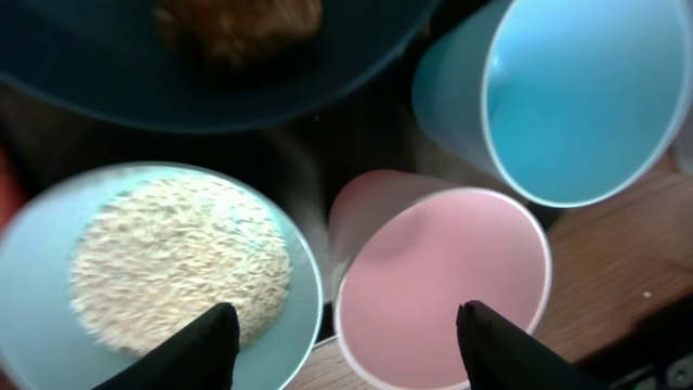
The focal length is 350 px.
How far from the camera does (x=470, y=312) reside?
0.088m

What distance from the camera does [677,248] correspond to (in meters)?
0.252

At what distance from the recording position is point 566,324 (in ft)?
0.814

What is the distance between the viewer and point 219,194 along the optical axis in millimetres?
159

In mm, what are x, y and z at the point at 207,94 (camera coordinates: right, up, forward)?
(-55, 39, 137)

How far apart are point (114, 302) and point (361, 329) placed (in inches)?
4.56

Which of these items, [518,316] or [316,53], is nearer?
[518,316]

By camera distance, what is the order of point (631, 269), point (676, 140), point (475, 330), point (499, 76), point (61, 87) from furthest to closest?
point (631, 269)
point (676, 140)
point (499, 76)
point (61, 87)
point (475, 330)

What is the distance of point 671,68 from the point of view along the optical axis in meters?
0.114

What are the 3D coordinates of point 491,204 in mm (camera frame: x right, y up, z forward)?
(48, -3, 119)

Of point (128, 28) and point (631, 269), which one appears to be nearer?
point (128, 28)

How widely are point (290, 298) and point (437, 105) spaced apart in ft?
0.361

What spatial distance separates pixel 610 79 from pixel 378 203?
9.8 centimetres

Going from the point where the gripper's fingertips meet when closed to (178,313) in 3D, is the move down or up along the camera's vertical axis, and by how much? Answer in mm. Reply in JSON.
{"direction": "down", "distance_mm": 24}

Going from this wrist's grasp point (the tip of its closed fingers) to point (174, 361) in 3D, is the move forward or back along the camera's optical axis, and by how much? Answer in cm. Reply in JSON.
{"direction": "back", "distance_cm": 3.3}

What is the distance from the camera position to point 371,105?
0.581 ft

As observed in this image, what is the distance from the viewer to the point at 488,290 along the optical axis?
0.457ft

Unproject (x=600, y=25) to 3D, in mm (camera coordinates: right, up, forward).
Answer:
(89, 60, 124)

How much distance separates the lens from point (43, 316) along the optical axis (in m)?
0.137

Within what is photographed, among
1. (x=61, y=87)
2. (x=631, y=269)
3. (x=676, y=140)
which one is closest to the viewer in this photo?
(x=61, y=87)

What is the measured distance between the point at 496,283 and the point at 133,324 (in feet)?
0.538

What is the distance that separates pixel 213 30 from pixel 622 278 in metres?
0.298

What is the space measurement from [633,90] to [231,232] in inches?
6.76

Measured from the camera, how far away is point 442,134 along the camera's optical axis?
15.2 centimetres

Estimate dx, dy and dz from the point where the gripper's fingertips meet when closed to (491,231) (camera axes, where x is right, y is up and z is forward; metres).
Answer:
(0.055, 0.020, 0.037)

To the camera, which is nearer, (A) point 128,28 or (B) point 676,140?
(A) point 128,28

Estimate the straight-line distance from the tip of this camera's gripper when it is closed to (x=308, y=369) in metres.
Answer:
0.140
